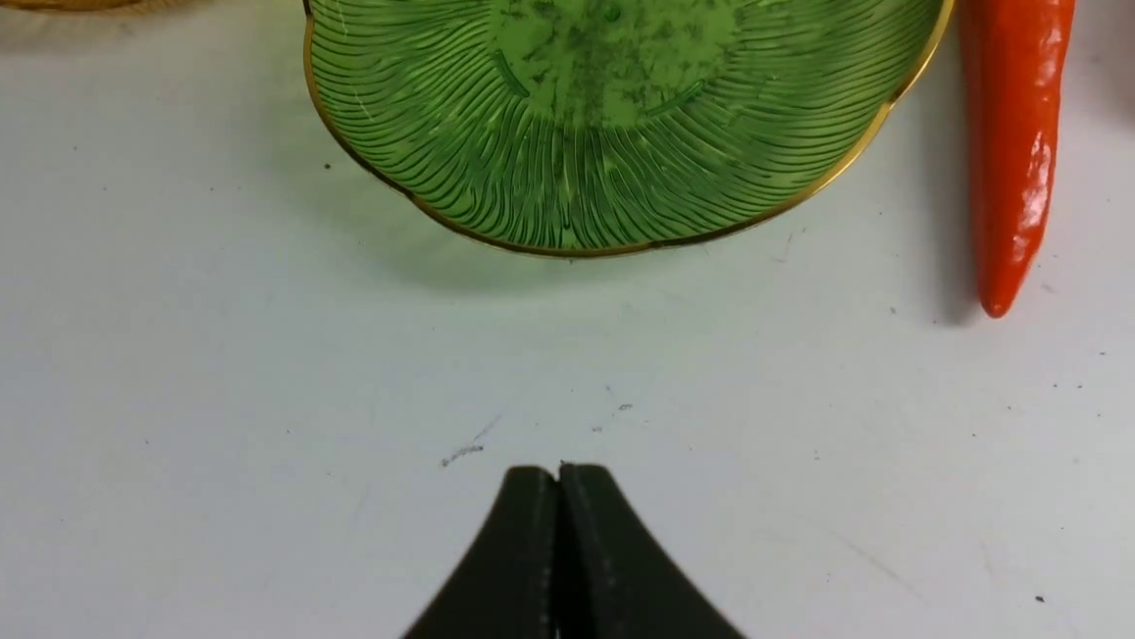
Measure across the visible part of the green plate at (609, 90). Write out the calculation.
Actual span ≈ 21.4 cm
Opposite edges: (311, 94), (902, 94)
Span in pixels = 902 - 311 = 591 px
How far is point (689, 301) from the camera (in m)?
0.337
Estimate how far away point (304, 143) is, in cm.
38.9
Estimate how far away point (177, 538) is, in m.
0.343
